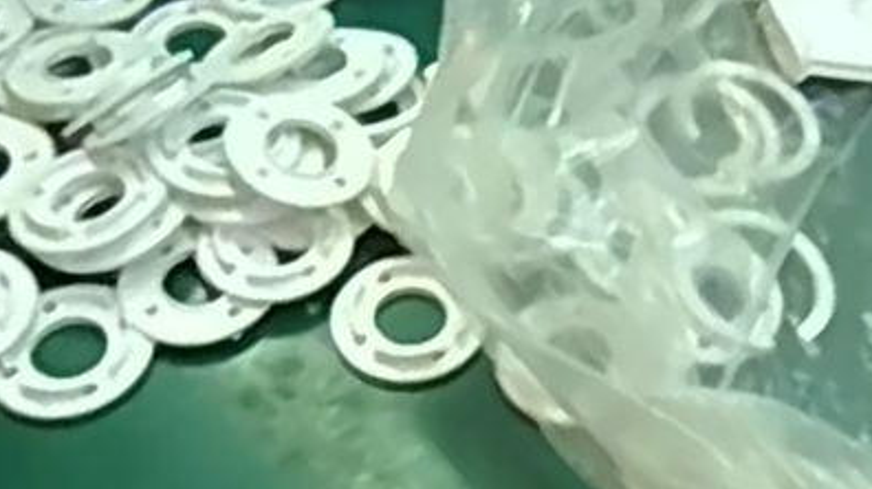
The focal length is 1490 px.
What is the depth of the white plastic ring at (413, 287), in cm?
43.7
